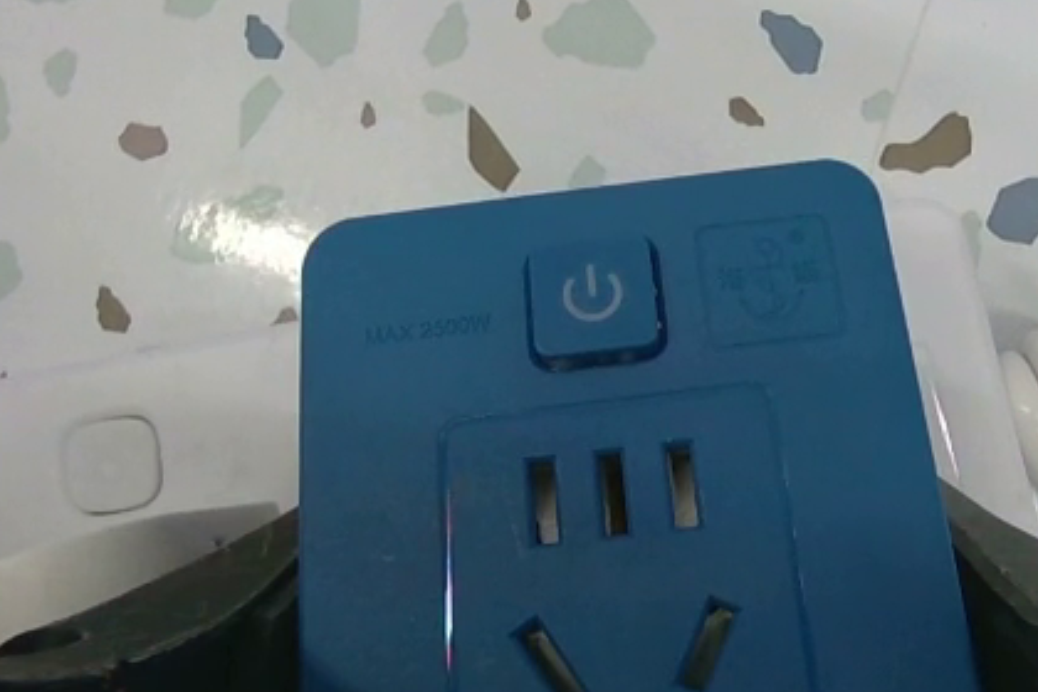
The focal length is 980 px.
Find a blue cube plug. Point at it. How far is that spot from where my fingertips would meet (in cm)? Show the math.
Where the fingertips would meet: at (645, 465), depth ≈ 14.9 cm
Blue cube plug: at (626, 562), depth ≈ 8.9 cm
Ahead = object depth − fingertip depth = 8.9 − 14.9 = -6.0 cm
Right of the fingertips ≈ -0.1 cm
Down from the fingertips ≈ 0.2 cm
Straight-line distance = √(ahead² + right² + down²) = √((-6.0)² + (-0.1)² + 0.2²) = 6.0 cm
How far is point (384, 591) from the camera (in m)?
0.089
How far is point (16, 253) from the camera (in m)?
0.194
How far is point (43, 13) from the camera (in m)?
0.201
